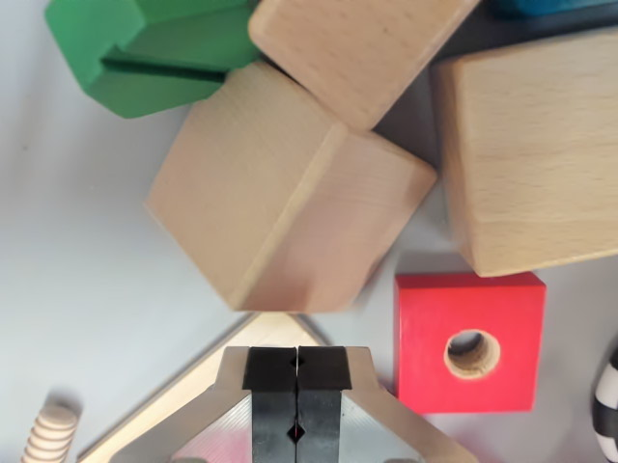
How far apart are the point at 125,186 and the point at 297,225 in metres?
0.05

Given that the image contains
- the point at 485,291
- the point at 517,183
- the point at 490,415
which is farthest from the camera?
the point at 490,415

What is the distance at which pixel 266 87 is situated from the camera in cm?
9.6

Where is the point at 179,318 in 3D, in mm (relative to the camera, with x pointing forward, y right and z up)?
(130, -36, -23)

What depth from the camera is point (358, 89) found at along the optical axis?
68mm

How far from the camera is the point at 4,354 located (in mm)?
132

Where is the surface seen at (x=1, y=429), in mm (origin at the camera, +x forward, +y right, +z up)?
(140, -90, -56)

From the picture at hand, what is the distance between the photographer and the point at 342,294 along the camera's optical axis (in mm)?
117

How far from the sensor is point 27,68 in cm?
11.0

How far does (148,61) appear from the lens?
8.3 cm

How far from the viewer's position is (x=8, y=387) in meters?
0.14

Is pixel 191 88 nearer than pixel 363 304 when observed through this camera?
Yes

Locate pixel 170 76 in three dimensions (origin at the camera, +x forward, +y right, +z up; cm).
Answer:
(8.9, -2.6, 2.8)

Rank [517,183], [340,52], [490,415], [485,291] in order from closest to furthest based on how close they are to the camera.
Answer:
[340,52] < [517,183] < [485,291] < [490,415]

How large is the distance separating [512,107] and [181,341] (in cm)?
9.9

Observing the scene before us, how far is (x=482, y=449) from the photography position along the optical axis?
0.469ft

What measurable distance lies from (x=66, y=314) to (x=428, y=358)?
9.4 cm

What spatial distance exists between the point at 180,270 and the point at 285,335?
0.03m

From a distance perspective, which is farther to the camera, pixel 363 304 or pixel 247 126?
pixel 363 304

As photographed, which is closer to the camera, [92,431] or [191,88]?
[191,88]

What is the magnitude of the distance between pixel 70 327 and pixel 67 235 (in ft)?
0.08

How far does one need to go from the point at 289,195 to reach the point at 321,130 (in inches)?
0.56

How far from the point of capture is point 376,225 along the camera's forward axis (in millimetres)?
109
